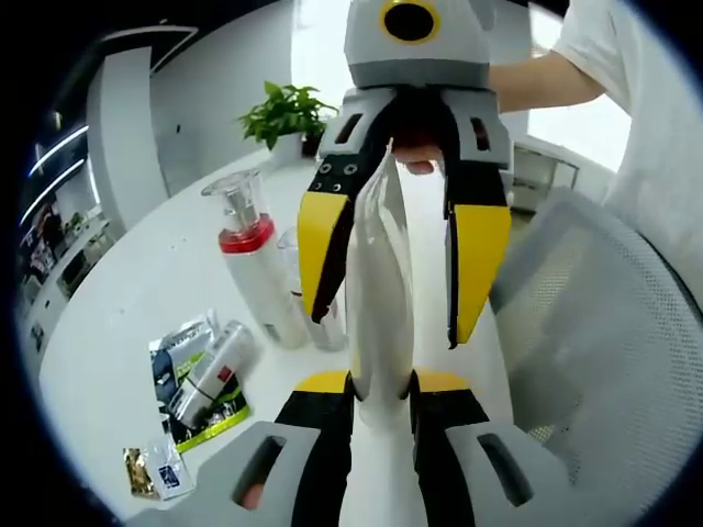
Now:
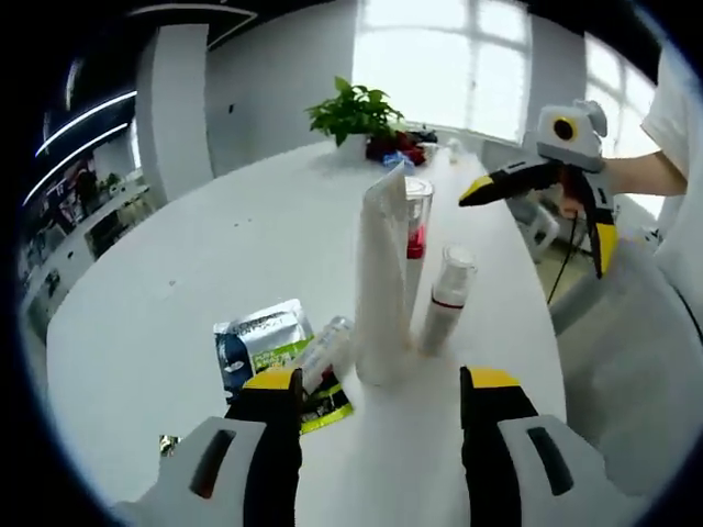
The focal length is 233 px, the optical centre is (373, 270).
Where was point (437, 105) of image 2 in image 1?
hidden
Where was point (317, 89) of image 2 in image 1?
[256, 96]
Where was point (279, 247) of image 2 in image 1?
[204, 261]
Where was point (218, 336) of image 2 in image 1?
[152, 353]
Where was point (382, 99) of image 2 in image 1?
[311, 95]
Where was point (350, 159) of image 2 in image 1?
[288, 161]
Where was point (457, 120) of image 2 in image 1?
hidden
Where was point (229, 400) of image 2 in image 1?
[161, 408]
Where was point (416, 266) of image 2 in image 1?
[260, 257]
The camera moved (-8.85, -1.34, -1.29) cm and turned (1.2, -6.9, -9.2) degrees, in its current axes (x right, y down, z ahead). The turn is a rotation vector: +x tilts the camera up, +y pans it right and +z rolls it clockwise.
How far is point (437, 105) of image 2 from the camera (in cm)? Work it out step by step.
Same point in image 1: hidden, so can't triangulate
Depth by eye ≈ 169.0 cm
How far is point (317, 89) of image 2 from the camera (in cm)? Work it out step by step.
Same point in image 1: (256, 96)
Lens distortion: too large to triangulate
Depth by eye ≈ 180.3 cm
